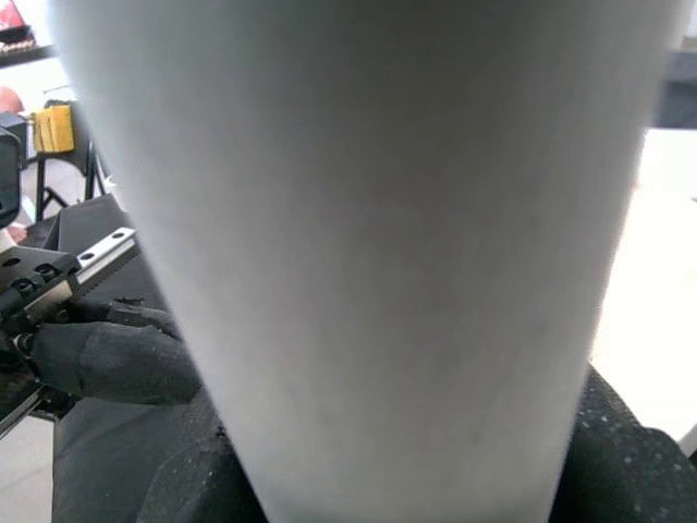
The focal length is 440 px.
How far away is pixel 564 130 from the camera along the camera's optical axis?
1.46 inches

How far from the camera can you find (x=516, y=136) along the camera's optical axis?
0.120 ft

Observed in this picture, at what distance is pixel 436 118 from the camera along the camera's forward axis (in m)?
0.036

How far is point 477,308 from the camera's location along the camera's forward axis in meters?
0.043

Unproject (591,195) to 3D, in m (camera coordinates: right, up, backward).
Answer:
(0.023, 0.006, -0.041)

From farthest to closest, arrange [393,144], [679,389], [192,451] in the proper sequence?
[679,389] > [192,451] > [393,144]

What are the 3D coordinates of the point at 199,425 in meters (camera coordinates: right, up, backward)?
(-0.022, -0.025, -0.065)

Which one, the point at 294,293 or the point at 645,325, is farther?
the point at 645,325

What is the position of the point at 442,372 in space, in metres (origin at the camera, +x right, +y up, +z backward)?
(0.010, -0.012, -0.047)

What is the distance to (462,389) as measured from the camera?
4.8 cm

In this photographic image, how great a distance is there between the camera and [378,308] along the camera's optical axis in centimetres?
4.4

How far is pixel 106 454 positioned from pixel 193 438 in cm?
17.1

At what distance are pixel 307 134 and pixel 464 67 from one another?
0.014 meters

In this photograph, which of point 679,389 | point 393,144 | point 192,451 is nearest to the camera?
point 393,144

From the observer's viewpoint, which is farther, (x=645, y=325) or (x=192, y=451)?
(x=645, y=325)

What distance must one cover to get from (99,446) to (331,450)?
0.194 meters

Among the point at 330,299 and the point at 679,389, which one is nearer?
the point at 330,299

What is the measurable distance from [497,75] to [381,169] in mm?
12

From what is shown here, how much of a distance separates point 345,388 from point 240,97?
0.031 meters

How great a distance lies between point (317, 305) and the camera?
0.145 ft

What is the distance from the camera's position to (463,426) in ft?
0.165

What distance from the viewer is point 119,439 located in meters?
0.200
